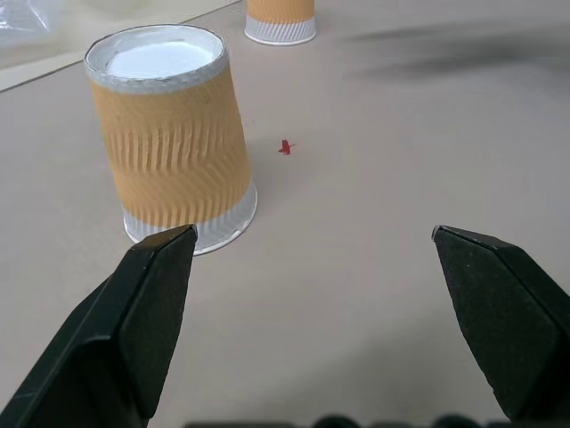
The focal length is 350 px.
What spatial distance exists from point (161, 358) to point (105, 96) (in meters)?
0.103

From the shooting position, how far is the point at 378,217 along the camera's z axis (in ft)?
0.617

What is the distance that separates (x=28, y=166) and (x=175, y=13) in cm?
26.3

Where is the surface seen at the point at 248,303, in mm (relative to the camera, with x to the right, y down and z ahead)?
(-15, 38, 150)

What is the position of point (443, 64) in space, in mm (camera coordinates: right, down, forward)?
(141, -135, 311)

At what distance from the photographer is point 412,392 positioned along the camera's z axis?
0.380 ft

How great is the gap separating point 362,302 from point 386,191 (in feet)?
0.251

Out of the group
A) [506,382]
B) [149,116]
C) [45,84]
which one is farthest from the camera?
[45,84]

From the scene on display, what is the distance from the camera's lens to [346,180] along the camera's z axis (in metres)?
0.207

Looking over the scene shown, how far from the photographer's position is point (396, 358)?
0.418 ft

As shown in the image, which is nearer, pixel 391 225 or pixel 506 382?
pixel 506 382

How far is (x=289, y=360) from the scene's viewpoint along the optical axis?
0.435 feet

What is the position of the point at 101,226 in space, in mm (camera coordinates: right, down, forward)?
(-94, 6, 180)

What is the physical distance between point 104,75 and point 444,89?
25.3 cm

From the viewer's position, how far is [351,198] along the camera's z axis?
0.647 ft

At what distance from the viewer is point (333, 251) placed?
0.172m

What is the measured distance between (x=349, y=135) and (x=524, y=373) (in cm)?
19.2

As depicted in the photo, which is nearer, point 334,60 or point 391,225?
point 391,225

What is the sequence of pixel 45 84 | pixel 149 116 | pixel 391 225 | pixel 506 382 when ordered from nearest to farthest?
1. pixel 506 382
2. pixel 149 116
3. pixel 391 225
4. pixel 45 84

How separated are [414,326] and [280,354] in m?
0.053

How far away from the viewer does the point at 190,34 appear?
149 mm

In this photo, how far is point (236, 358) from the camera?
13.3cm

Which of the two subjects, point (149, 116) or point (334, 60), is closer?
point (149, 116)
